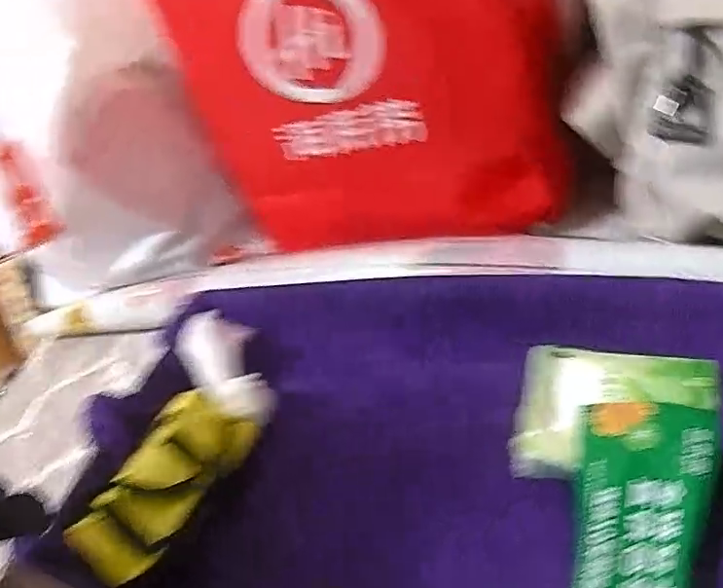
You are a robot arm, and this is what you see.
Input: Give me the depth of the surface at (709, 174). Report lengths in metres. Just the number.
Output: 0.258
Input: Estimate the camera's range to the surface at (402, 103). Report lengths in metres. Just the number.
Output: 0.340
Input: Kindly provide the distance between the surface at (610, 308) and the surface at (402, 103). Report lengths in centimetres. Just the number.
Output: 17.1
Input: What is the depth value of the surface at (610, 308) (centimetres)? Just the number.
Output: 25.3
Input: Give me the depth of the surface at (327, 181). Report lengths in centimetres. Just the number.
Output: 40.3
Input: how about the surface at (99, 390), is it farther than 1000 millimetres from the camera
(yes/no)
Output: No.
